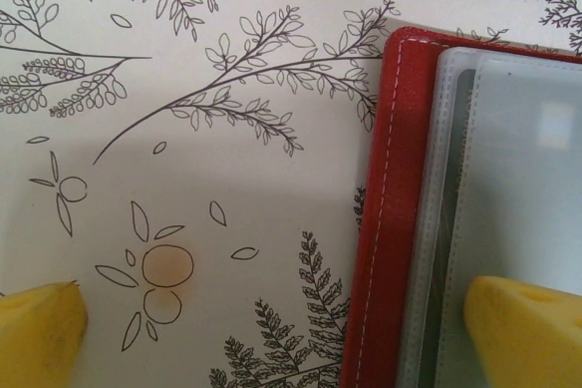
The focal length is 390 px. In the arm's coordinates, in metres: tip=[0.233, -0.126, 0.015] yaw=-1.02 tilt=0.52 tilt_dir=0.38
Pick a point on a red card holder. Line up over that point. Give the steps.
Red card holder: pixel (413, 50)
Where the gripper would land: (271, 291)
Gap right in the picture: about 0.034 m
Gap up in the picture: about 0.060 m
Picture right, in the arm's axes = (cos(yaw), sin(yaw)) = (cos(-1.02), sin(-1.02)) = (0.523, -0.852)
Picture up, in the arm's axes = (-sin(yaw), cos(yaw)) = (0.852, 0.523)
Move = gap right * picture right + gap up * picture up = 0.034 * (0.523, -0.852) + 0.060 * (0.852, 0.523) = (0.069, 0.002) m
Goal = tip + move = (0.233, -0.126) + (0.069, 0.002) = (0.302, -0.124) m
Distance to move = sqrt(0.069^2 + 0.002^2) = 0.069 m
Lined up before moving (within 0.02 m)? 0.069 >= 0.02, so no
